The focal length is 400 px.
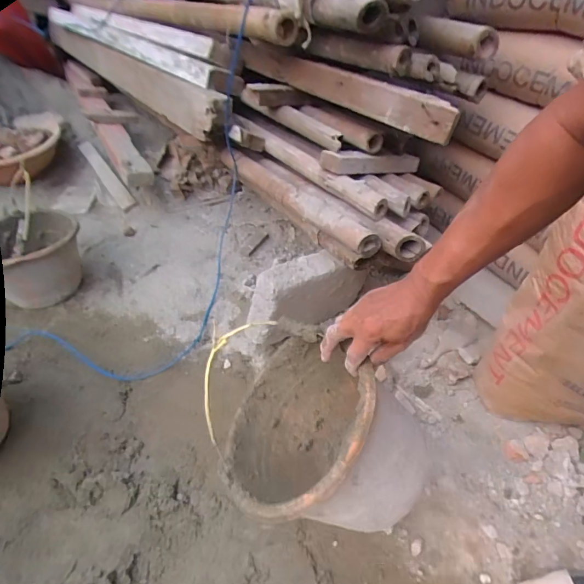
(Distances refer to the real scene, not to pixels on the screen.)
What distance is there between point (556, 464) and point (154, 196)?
142.1 cm

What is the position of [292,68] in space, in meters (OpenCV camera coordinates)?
(0.001, -0.529, 0.953)

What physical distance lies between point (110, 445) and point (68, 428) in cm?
10.4

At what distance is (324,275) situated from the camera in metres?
0.908

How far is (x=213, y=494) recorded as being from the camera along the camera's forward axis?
756 millimetres

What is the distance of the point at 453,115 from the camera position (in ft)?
2.081

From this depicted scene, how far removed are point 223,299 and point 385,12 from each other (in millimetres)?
749

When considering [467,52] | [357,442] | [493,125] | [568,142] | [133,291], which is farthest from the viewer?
[133,291]

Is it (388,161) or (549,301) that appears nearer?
(549,301)

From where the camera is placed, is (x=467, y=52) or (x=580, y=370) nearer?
(x=580, y=370)

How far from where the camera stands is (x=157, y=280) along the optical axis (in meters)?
1.189

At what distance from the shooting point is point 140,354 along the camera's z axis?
3.320 feet

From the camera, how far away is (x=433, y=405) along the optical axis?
876mm

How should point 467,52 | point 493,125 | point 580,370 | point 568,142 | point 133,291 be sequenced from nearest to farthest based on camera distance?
point 568,142 < point 580,370 < point 467,52 < point 493,125 < point 133,291

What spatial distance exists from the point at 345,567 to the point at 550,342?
50.6 centimetres

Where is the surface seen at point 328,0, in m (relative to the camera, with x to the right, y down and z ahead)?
(0.066, -0.530, 0.731)

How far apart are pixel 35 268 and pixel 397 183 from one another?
933 mm

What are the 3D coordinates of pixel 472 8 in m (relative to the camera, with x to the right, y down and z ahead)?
(0.403, -0.632, 0.897)

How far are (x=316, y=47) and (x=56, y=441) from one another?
995 mm

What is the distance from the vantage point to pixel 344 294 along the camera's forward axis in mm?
1049

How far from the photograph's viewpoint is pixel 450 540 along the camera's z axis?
688mm

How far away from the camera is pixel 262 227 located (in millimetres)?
1345

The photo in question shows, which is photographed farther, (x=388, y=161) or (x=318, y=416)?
(x=388, y=161)
